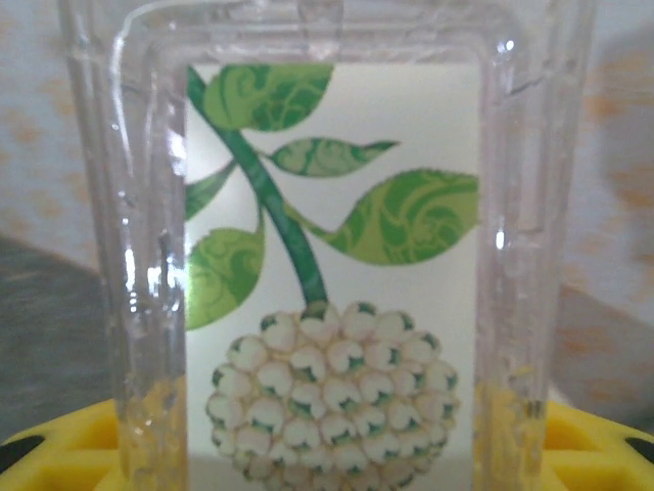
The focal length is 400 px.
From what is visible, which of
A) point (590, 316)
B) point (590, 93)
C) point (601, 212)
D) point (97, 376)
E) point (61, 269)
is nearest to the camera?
point (590, 93)

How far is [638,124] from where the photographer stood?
0.993 feet

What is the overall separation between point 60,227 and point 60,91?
232 millimetres

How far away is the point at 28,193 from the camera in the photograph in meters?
0.564

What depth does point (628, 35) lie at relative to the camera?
10.72 inches

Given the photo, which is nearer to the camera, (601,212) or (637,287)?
(601,212)

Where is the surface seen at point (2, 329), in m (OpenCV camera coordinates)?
(-0.435, 0.116, 0.524)

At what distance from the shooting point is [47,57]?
418 millimetres

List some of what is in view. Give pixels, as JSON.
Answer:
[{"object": "leaf-labelled bottle", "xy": [327, 256]}]

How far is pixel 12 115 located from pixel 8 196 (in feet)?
0.520

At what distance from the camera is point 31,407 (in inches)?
18.44

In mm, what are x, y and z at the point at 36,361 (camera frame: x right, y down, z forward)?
(-377, 153, 505)

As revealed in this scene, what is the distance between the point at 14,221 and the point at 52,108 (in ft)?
0.850

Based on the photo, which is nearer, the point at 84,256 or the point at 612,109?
the point at 612,109

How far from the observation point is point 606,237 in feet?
1.199

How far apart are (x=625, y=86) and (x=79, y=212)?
2.077 ft

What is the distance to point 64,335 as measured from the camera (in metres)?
0.539

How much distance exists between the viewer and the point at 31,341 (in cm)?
52.3
